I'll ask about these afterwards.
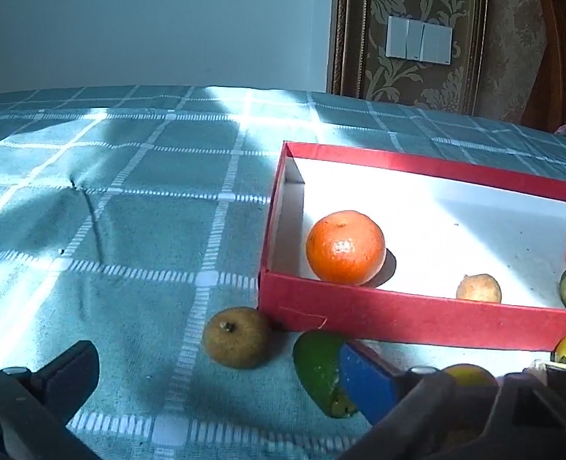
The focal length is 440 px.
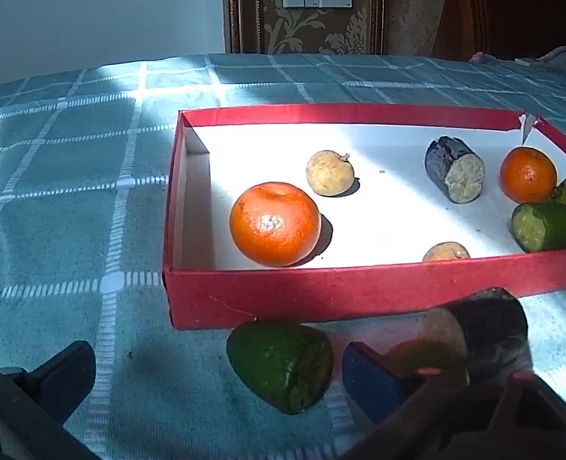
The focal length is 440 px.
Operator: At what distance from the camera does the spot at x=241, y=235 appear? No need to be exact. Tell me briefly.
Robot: The spot at x=241, y=235 sits about 206 mm away.
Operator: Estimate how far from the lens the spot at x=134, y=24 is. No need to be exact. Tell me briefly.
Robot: Roughly 755 mm from the viewpoint.
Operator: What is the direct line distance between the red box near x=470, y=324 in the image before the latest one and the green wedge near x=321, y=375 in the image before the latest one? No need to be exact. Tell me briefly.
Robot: Somewhere around 83 mm.
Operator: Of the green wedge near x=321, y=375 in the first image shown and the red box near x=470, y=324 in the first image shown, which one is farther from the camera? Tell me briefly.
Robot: That's the red box.
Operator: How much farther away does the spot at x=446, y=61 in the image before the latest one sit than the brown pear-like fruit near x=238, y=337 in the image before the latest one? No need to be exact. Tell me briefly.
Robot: Estimated 739 mm.
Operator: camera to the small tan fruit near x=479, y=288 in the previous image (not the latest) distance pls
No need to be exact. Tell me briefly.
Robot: 220 mm from the camera.
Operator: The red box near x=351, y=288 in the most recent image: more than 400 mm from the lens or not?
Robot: no
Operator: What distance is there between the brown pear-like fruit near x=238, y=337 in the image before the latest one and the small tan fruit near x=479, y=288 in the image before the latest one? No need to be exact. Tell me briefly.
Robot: Just about 131 mm.
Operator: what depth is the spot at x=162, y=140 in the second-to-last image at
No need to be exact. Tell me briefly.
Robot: Estimated at 443 mm.
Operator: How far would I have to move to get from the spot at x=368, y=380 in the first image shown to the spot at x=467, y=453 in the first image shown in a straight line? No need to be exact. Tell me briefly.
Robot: Estimated: 57 mm.
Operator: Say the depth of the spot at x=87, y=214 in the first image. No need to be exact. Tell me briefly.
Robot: 296 mm.
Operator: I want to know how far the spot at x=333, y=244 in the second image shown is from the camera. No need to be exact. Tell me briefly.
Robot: Roughly 239 mm.
